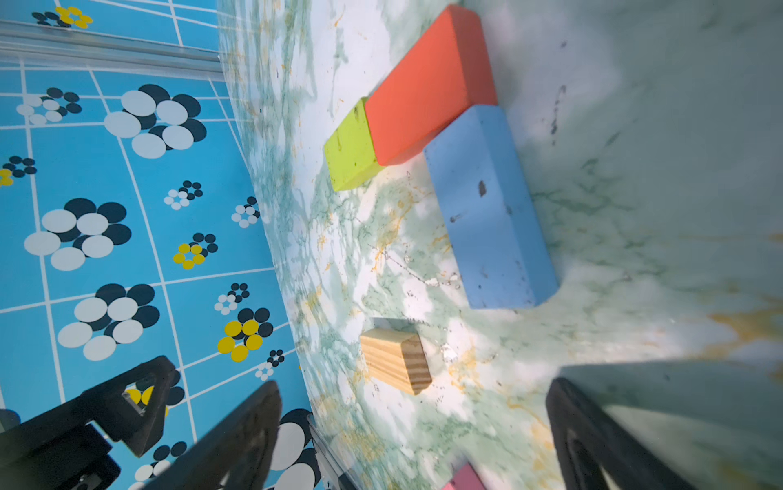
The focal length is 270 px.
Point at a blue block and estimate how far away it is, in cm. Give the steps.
Position in the image: (507, 271)
Edge pixels: (445, 224), (530, 198)
Apparent size = √((530 − 445)² + (224 − 198)²) = 89 px
Actual size ≈ 3.0 cm
Distance from the camera = focal length × actual size / apparent size = 270 × 3.0 / 89 = 9.1 cm
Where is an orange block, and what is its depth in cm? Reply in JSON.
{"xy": [441, 80], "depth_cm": 9.2}
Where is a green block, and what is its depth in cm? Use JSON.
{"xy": [349, 148], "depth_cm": 15.4}
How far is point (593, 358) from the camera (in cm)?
8.6
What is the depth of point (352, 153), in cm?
15.1
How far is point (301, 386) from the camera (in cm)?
57.4
